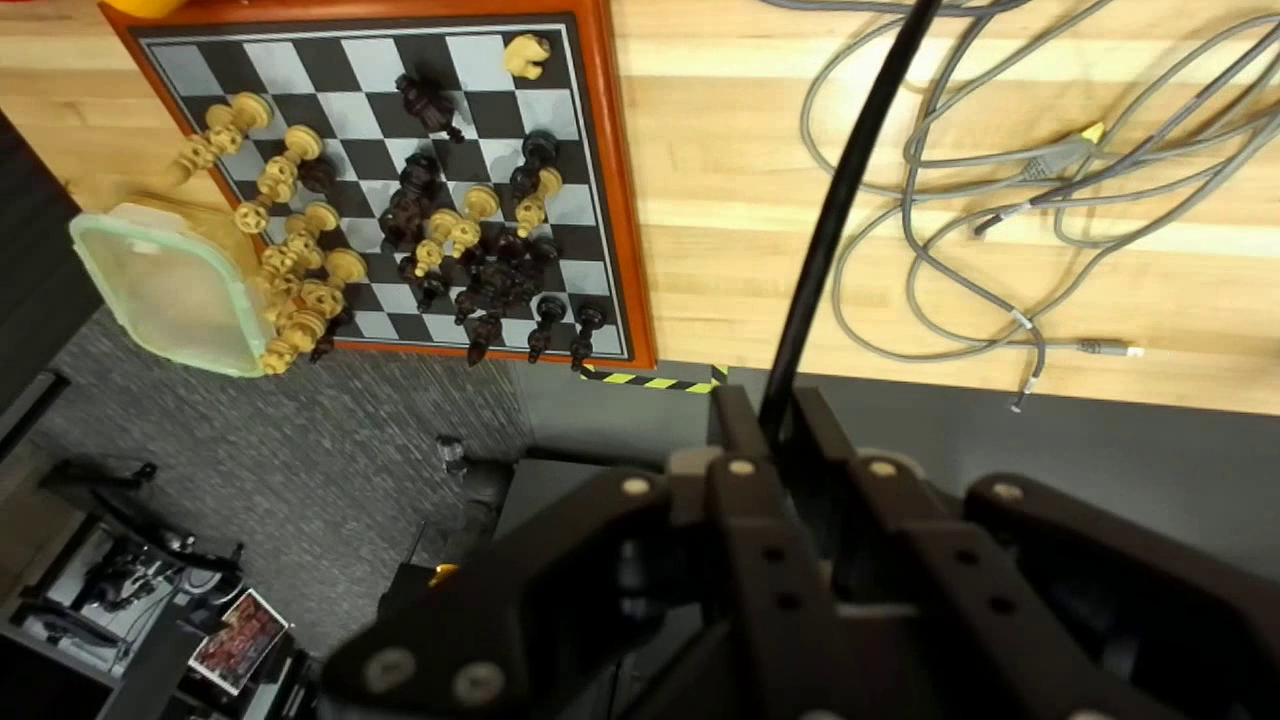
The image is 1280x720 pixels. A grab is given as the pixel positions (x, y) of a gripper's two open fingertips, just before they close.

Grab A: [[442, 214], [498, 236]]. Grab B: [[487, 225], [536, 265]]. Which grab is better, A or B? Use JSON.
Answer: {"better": "A", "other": "finger_hits_object"}

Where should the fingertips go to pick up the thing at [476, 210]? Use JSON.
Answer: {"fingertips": [[444, 205], [498, 238]]}

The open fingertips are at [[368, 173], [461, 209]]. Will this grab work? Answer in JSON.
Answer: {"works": false, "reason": "blocked"}

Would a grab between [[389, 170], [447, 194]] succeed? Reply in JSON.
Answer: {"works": true}

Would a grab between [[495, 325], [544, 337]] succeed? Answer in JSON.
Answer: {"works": false, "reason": "blocked"}

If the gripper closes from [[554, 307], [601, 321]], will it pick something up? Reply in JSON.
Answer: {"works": false, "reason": "misses"}

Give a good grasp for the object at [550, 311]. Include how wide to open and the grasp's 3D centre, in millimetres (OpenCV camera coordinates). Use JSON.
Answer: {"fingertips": [[518, 322], [567, 336]], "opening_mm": 44, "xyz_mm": [-85, -27, 636]}

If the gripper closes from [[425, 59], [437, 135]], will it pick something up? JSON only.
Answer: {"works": true}

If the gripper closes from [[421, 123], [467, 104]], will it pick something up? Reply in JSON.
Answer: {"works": true}

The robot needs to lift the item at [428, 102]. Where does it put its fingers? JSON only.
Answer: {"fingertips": [[413, 129], [470, 87]]}

